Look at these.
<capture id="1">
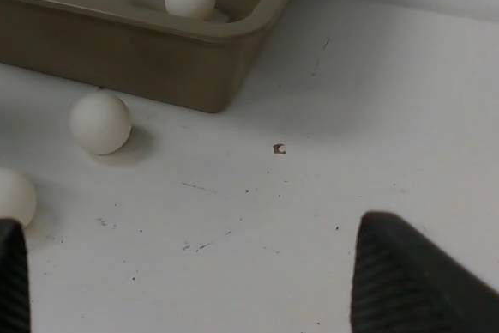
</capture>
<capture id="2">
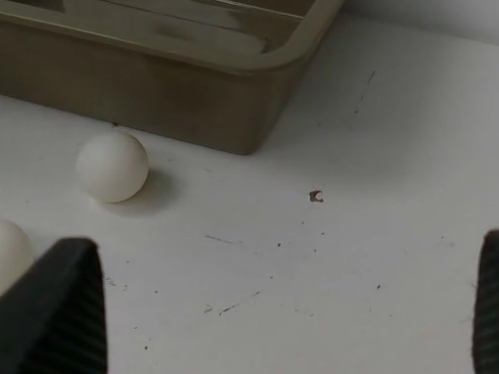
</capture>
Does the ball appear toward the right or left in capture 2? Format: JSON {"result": "left"}
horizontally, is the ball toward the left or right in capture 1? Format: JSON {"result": "left"}
